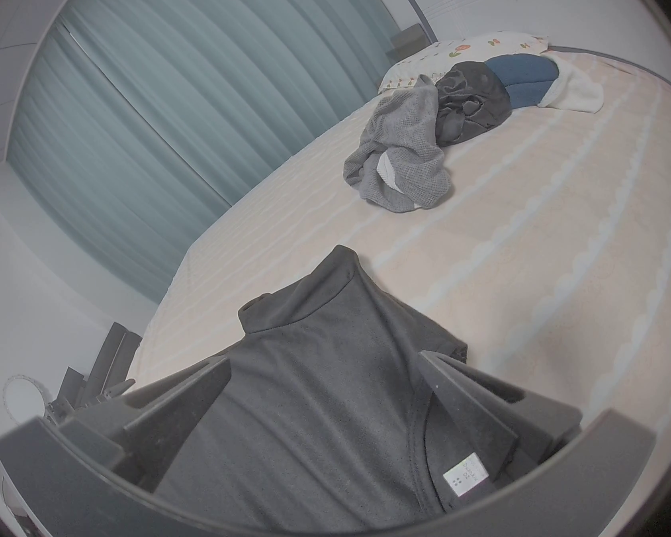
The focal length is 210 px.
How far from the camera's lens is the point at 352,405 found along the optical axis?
157mm

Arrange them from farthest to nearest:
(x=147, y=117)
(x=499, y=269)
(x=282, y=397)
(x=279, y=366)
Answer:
(x=147, y=117) → (x=279, y=366) → (x=282, y=397) → (x=499, y=269)

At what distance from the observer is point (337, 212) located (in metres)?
0.360

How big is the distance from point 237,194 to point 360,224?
1.362 metres

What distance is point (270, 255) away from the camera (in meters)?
0.406

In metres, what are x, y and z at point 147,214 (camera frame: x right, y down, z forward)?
(-1.573, -0.432, 1.289)

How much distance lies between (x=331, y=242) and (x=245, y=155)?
4.169 feet

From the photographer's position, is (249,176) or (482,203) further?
(249,176)

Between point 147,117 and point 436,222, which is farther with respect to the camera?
point 147,117

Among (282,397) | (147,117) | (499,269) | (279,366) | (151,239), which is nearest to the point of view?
(499,269)

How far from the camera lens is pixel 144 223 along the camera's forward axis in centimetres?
133.0

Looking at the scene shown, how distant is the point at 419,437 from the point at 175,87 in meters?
1.771

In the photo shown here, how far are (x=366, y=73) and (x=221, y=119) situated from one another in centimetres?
100.1

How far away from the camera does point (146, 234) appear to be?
4.588 ft

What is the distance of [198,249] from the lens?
1.022 metres

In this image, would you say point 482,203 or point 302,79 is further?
point 302,79

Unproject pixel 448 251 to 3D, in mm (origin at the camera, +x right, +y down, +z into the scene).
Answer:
(115, -16, 197)

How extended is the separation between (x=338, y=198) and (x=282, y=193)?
0.344m

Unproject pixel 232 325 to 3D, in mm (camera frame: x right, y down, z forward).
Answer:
(-181, 104, 337)

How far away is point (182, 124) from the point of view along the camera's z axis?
3.120ft

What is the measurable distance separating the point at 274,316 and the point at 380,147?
31.0cm

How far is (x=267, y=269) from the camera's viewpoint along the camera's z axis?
1.246ft

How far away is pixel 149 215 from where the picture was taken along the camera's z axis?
1.297 meters
